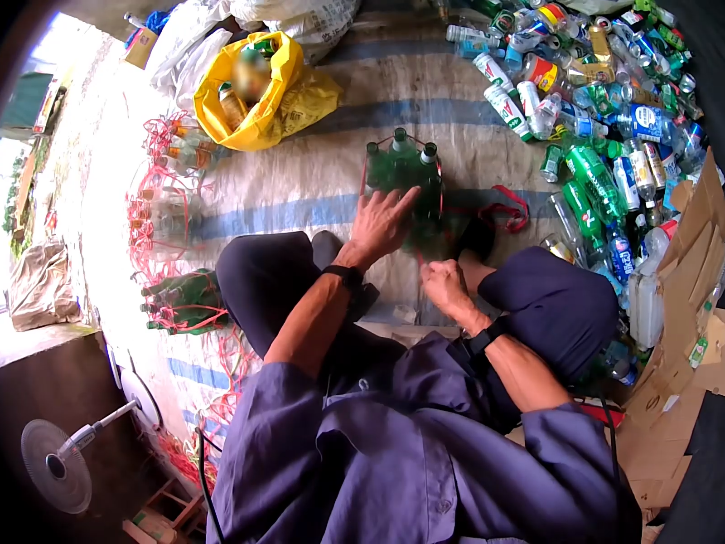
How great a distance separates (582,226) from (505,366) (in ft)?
1.800

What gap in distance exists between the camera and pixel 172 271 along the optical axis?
95.3cm

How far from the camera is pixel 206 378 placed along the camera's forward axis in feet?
3.267

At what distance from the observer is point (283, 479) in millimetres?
186

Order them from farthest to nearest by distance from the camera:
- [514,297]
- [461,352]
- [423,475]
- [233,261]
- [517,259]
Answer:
[517,259], [514,297], [461,352], [233,261], [423,475]

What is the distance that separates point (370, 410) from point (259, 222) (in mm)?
740

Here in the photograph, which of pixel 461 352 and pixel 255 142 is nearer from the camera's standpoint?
pixel 461 352

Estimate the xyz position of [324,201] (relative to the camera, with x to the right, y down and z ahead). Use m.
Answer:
(-0.117, -0.209, 0.817)

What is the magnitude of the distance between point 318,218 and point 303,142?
0.262 meters

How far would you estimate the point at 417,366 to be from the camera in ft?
1.339

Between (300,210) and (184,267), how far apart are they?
0.581m

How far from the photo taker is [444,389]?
0.380m

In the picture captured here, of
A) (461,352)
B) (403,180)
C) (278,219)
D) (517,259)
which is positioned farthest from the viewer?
(278,219)

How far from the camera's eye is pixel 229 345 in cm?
94.7

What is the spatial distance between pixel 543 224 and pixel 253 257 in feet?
2.550

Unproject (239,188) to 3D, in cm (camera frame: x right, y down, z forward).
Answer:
(-43.2, -28.2, 87.3)

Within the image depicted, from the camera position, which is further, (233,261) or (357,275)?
(357,275)

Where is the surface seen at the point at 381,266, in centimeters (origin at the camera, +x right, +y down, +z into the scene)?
(5.5, -1.6, 80.6)

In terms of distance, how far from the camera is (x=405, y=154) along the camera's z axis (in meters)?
0.607

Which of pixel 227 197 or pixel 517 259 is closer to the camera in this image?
pixel 517 259

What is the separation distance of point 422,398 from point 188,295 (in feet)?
2.588

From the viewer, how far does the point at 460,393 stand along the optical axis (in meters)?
0.375

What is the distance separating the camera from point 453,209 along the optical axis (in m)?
0.778
